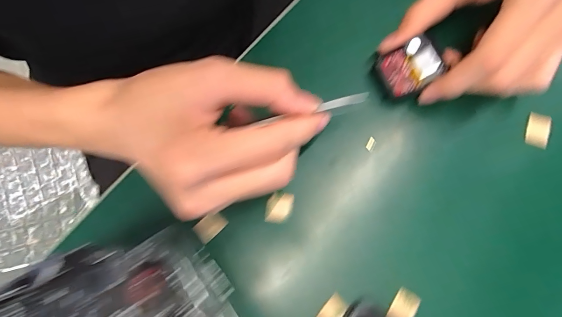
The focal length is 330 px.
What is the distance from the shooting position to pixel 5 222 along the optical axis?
3.057ft

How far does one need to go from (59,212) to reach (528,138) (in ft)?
3.591

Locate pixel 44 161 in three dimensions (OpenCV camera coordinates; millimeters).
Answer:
(-689, 9, 960)

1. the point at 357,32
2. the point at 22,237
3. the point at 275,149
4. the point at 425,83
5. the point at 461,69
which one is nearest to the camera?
the point at 275,149

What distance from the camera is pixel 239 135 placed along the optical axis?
0.577 ft

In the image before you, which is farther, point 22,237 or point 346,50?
point 22,237

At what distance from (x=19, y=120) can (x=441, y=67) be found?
1.023ft

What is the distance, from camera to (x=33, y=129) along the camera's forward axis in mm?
245

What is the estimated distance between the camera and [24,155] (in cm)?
96.4

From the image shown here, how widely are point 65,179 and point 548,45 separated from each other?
1.096 meters

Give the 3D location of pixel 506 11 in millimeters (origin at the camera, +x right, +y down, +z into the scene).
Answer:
(129, -84, 189)

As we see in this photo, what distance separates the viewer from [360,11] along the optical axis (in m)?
0.265

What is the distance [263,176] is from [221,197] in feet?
0.084

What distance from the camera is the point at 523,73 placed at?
0.675 ft

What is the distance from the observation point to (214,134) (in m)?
0.173

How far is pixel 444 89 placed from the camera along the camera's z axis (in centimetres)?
21.9

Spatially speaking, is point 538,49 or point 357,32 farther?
point 357,32

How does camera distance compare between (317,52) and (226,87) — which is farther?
(317,52)

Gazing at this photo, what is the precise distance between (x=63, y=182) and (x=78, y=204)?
0.273ft

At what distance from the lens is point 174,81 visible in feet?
0.606

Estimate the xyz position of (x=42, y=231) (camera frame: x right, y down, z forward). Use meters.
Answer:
(-0.680, 0.208, 0.941)

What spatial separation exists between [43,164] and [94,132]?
0.942 m

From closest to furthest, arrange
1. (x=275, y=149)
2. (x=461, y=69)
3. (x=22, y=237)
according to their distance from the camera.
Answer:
(x=275, y=149) → (x=461, y=69) → (x=22, y=237)
